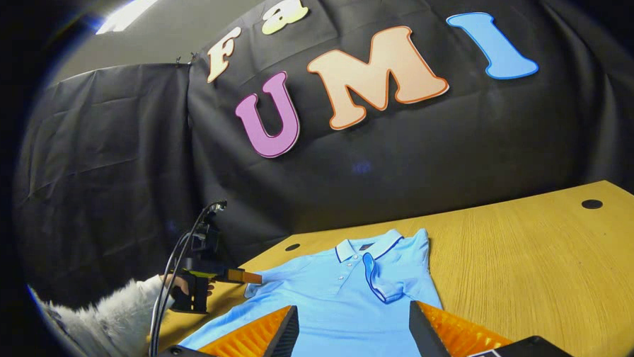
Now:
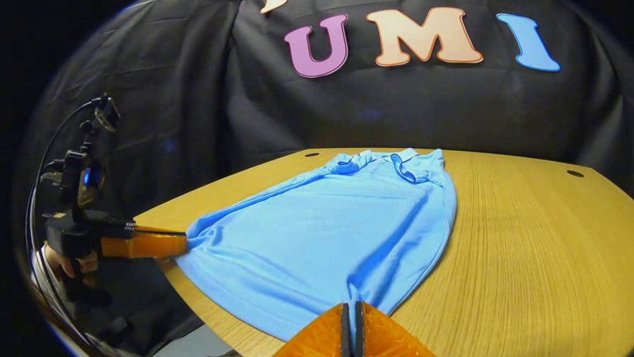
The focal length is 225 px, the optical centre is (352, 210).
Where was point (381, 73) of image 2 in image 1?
[341, 137]
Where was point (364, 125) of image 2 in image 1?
[340, 202]
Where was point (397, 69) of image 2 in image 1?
[356, 128]
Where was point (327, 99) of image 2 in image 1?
[295, 181]
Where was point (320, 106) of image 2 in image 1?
[290, 188]
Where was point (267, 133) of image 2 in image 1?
[249, 222]
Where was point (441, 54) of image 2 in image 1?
[399, 94]
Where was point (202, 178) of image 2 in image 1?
hidden
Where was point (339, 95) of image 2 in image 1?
[305, 174]
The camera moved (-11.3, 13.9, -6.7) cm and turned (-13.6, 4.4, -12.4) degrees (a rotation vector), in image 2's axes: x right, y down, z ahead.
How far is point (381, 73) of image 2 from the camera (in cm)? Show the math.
In image 1: (341, 137)
Lens distortion: too large to triangulate
Estimated depth ≈ 63.5 cm
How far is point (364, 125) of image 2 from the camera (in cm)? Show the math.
In image 1: (340, 202)
Lens distortion: too large to triangulate
Estimated depth ≈ 76.8 cm
